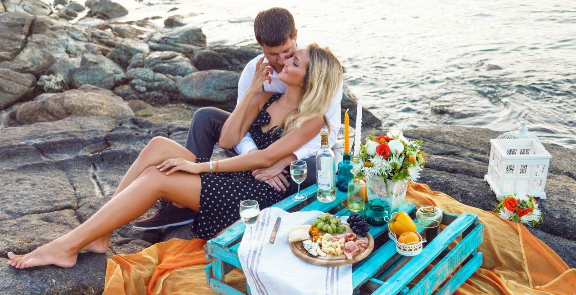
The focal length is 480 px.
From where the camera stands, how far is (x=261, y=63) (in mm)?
4609

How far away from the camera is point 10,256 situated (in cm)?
353

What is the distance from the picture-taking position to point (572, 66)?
39.3 ft

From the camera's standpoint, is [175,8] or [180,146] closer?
[180,146]

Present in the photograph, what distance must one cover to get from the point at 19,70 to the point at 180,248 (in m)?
9.14

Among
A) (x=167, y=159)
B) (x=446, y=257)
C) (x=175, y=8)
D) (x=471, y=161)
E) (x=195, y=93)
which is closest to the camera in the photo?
(x=446, y=257)

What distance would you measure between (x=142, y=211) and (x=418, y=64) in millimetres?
11484

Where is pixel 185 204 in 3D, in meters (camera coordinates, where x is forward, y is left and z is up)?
(3.80, 0.82, -0.46)

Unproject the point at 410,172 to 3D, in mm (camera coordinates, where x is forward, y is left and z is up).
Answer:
(3113, -796, -160)

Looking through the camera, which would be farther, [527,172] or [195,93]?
[195,93]

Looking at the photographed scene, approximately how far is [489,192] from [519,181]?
0.33m

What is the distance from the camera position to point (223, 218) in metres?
3.77

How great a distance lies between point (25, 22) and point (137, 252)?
11715 millimetres

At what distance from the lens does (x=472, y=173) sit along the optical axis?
5.04 m

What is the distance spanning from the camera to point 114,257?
3730mm

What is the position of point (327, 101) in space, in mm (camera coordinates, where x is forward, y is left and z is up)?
(4086, -340, 394)

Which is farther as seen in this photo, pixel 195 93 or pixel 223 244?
pixel 195 93

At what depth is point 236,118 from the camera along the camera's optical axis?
4484 mm

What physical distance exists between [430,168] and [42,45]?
1155 centimetres

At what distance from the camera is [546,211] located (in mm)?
4211

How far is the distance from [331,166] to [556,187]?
2.52 m

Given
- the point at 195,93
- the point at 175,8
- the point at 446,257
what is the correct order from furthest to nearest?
1. the point at 175,8
2. the point at 195,93
3. the point at 446,257

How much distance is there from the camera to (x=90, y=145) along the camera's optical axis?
236 inches
